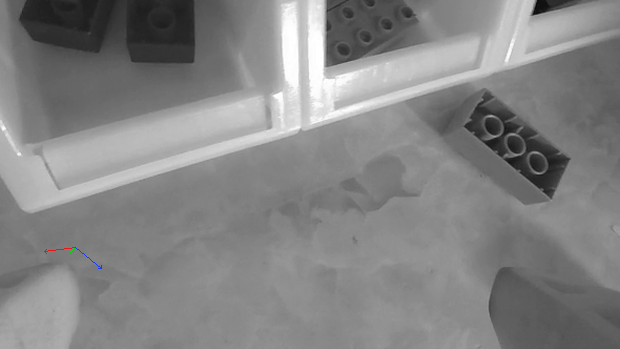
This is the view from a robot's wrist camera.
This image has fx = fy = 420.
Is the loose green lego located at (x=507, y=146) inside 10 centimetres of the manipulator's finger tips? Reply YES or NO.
NO
